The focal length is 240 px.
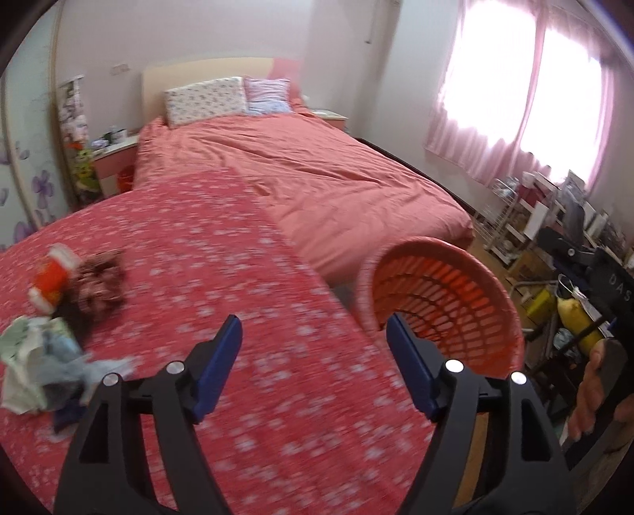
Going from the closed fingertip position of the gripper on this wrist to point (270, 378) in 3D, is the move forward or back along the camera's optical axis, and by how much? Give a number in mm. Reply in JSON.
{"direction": "forward", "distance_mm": 50}

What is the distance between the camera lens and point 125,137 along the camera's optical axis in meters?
1.269

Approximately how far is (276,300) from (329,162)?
1048 millimetres

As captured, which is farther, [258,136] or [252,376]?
[258,136]

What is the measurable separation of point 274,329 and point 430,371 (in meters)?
0.164

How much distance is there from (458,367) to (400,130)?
2885 mm

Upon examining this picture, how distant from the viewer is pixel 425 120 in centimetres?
206.9

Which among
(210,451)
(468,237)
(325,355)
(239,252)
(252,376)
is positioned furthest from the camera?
(468,237)

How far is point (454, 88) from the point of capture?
1.594 m

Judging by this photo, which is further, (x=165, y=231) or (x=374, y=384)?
(x=165, y=231)

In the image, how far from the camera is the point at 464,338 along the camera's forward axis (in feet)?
1.197

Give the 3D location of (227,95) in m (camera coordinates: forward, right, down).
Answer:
(1.511, -0.700, -1.283)

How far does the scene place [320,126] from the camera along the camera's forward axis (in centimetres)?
161.1

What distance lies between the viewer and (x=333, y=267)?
649 millimetres

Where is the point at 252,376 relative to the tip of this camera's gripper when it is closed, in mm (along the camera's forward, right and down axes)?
(48, -53, 62)

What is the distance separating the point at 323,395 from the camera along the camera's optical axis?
0.579ft

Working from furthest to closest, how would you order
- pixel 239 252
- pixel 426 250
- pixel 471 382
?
pixel 426 250, pixel 239 252, pixel 471 382

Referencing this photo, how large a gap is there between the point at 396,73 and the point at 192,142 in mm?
2343

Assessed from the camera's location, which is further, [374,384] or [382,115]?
[382,115]

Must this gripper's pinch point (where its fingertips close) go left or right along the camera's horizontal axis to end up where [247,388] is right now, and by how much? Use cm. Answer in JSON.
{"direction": "left", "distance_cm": 5.5}

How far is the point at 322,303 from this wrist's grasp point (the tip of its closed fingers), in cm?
11.3

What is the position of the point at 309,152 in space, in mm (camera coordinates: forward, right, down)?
(1210, -40, -566)

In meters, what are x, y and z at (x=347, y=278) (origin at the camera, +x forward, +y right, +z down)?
(0.682, 0.087, 0.054)

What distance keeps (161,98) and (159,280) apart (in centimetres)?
195.7

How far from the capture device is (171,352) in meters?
0.176

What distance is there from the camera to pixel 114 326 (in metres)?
0.175

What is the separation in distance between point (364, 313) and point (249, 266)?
0.440 feet
